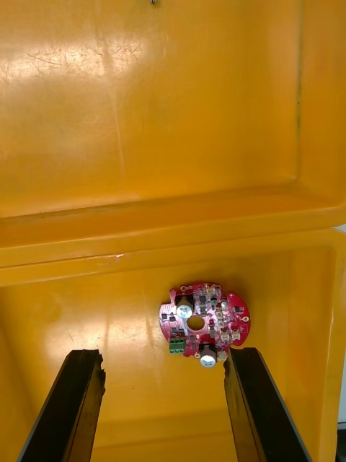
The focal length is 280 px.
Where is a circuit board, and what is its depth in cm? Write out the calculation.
Position in the image: (203, 320)
Opposite edges: (162, 305), (245, 338)
Size in the image = √((245 − 162)² + (338 − 305)²) = 89 px
Real size ≈ 9.1 cm
Depth = focal length × real size ÷ size in the image = 280 × 9.1 ÷ 89 = 28.6 cm
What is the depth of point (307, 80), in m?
0.221
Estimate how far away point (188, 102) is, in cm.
22.9
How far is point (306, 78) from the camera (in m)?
0.221
